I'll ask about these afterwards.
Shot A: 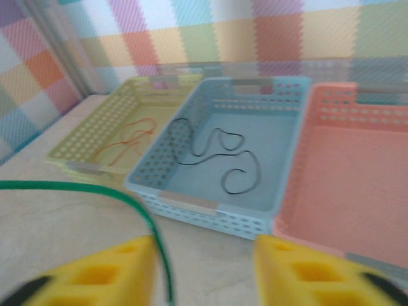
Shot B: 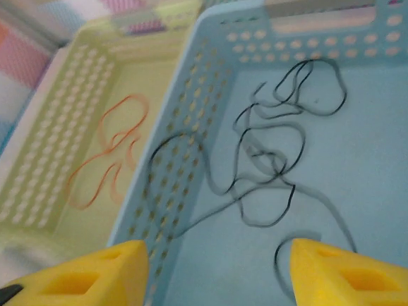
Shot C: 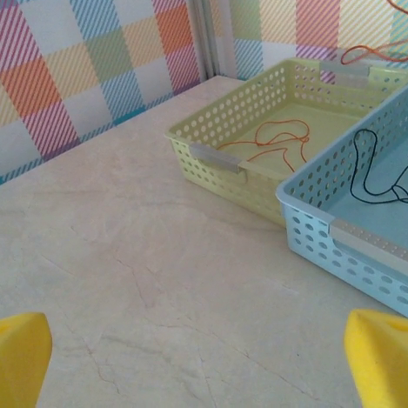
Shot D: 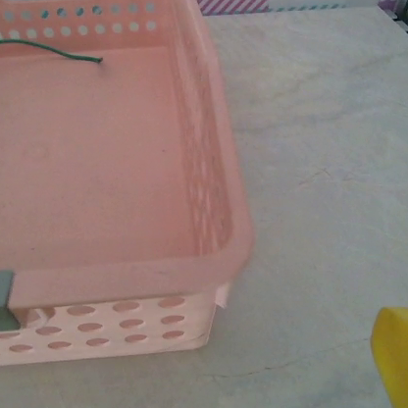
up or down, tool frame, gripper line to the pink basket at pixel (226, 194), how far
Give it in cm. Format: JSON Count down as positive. {"down_cm": -1.5}
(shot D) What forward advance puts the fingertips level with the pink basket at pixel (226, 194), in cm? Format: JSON {"value_cm": 4.1}
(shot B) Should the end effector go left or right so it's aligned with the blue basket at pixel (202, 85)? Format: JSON {"value": "left"}
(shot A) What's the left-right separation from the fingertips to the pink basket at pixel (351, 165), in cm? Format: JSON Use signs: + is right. {"right_cm": 22.1}
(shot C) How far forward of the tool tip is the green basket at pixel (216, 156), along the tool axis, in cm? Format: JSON {"value_cm": 30.4}
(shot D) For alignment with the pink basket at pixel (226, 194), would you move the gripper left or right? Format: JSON {"value": "right"}
